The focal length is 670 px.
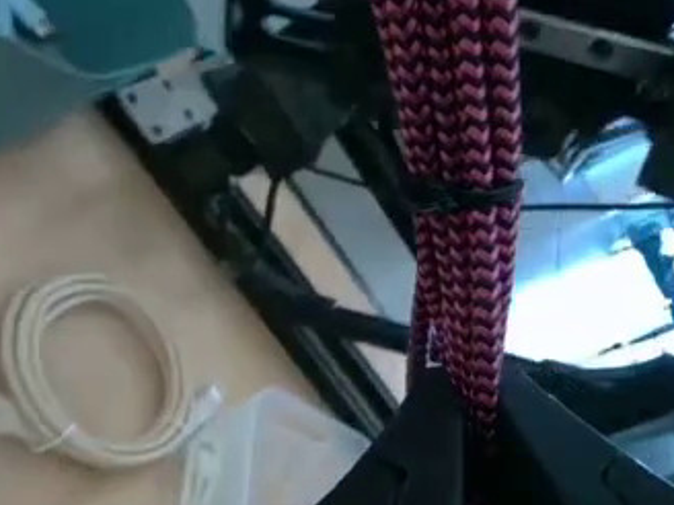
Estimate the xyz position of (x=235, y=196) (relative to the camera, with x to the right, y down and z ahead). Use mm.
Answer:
(-89, -50, 611)

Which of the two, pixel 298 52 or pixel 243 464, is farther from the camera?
pixel 243 464

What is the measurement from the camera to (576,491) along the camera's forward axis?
63 millimetres

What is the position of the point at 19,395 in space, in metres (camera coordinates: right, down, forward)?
(-0.172, 0.079, 0.379)

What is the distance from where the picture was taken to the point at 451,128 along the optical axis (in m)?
0.080

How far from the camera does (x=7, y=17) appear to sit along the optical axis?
1.599 ft

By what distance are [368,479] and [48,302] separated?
0.396 meters

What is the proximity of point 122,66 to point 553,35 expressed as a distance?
42.2 cm

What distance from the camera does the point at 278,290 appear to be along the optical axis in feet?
1.926

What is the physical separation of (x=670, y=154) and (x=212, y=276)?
17.87 inches

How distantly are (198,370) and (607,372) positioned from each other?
333 millimetres

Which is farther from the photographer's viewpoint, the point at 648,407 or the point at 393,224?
the point at 393,224

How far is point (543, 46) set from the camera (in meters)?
0.177

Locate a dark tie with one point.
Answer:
(463,198)

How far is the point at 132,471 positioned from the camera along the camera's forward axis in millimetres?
426

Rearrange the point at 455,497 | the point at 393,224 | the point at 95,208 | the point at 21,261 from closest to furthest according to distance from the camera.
the point at 455,497 < the point at 21,261 < the point at 95,208 < the point at 393,224

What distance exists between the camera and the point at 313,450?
0.494 metres

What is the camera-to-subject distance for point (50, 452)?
1.288 ft
